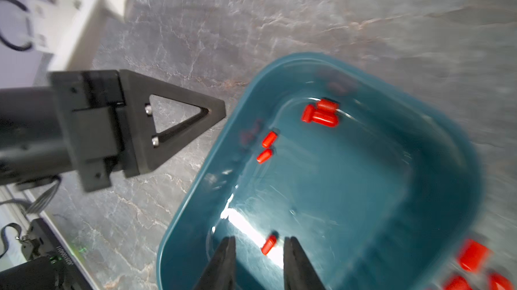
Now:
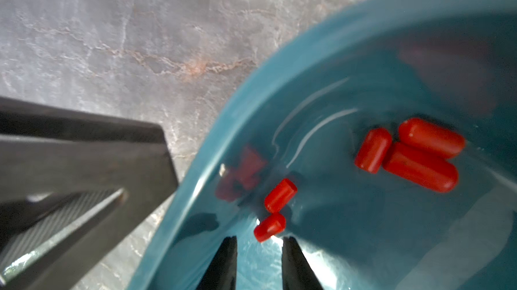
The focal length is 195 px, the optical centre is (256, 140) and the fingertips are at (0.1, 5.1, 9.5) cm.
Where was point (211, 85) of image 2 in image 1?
[237, 91]
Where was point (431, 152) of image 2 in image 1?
[327, 111]
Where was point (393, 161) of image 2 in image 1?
[314, 116]
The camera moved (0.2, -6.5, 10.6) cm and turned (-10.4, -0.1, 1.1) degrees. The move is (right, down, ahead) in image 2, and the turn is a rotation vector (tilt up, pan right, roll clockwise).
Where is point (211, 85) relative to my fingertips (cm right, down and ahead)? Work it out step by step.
Match in image 1: (237, 91)
Lens distortion: small, but non-square pixels can throw off triangulation
Depth by eye ≈ 11.2 cm
Right of the camera ≈ -2.6 cm
Down from the camera ≈ -3.0 cm
Offset = (right, down, depth) - fingertips = (-2.6, -3.0, 11.2) - (0.1, 5.1, 9.5) = (-2.7, -8.1, 1.7) cm
Would closing now pinch that exact spot? no
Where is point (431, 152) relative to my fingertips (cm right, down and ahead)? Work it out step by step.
Match in image 1: (327, 111)
Lens distortion: small
With the camera's turn undone = (327, 111) rotated by (10.4, 0.1, -1.1) degrees = (330, 72)
Parallax in x = 330 - 431 = -101 px
Pixels from centre = 330 - 256 = 74 px
Depth = (focal length × move right - pixels from centre × move ahead) / parallax = (195 × 0.2 - 74 × 10.6) / (-101) = (39 - 784.4) / (-101) = -745.4 / (-101) = 7.4 cm
Right of the camera = (x - centre x) × depth / focal length = (431 - 256) × 7.4 / 195 = 6.6 cm
Down from the camera = (y - centre y) × depth / focal length = (152 - 140) × 7.4 / 195 = 0.5 cm
Offset = (right, down, depth) - fingertips = (6.6, 0.5, 7.4) - (0.1, 5.1, 9.5) = (6.5, -4.6, -2.1) cm
Would closing now pinch that exact spot? no
